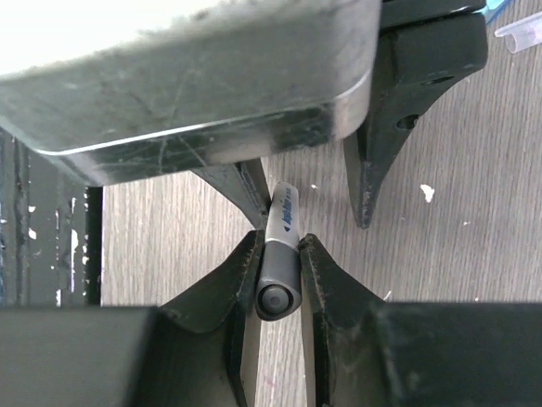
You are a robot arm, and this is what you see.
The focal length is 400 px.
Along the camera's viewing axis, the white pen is 4 in out.
